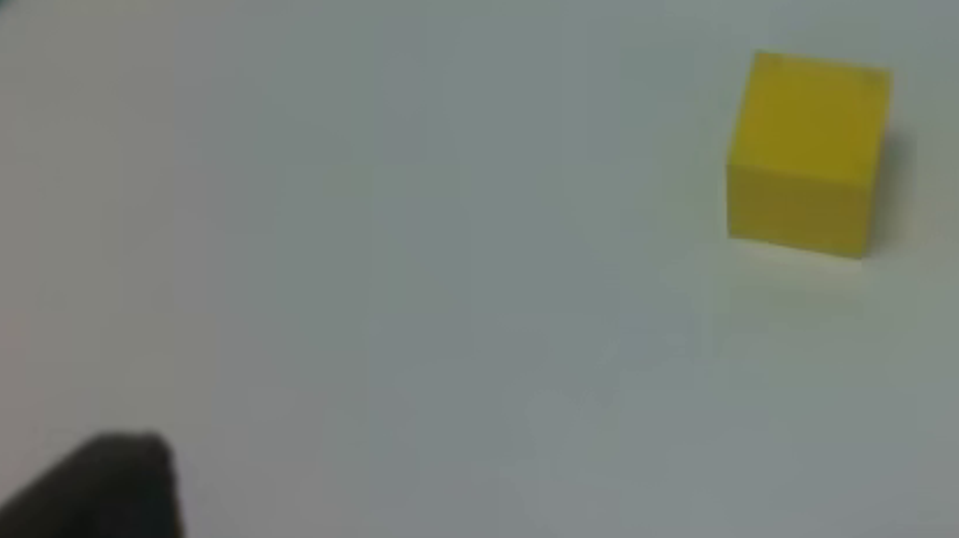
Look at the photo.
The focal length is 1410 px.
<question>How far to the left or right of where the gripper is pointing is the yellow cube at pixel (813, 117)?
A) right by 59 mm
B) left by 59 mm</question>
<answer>A</answer>
